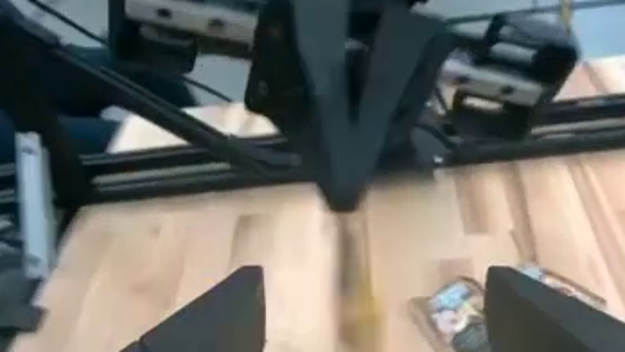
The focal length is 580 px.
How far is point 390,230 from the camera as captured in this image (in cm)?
56.9

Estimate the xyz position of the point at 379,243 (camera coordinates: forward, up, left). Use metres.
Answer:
(0.559, -0.065, -0.065)

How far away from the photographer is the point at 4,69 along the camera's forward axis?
0.574 metres

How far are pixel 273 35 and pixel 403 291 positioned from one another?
0.345 metres

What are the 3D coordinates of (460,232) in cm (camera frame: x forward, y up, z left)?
(55.0, -5.4, -14.1)

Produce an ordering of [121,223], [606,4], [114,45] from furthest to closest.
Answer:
[606,4], [121,223], [114,45]

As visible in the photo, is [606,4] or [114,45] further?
[606,4]

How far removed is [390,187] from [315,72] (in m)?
0.433

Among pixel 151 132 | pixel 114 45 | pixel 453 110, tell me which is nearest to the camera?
pixel 114 45

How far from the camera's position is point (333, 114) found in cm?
18.9

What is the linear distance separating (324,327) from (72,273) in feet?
0.921

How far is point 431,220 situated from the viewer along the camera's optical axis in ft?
1.870

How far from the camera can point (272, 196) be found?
0.640m

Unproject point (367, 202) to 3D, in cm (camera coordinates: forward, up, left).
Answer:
(60.8, -2.7, -5.8)

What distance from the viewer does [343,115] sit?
0.622 ft

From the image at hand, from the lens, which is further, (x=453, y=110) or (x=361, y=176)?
(x=453, y=110)

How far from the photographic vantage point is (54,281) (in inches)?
23.62

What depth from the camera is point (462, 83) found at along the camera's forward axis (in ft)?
0.799

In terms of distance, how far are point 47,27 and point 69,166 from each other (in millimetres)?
157

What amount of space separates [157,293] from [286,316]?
13.7 centimetres

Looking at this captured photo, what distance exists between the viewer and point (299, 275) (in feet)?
1.786

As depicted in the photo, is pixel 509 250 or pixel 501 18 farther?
pixel 509 250

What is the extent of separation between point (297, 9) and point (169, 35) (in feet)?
0.202
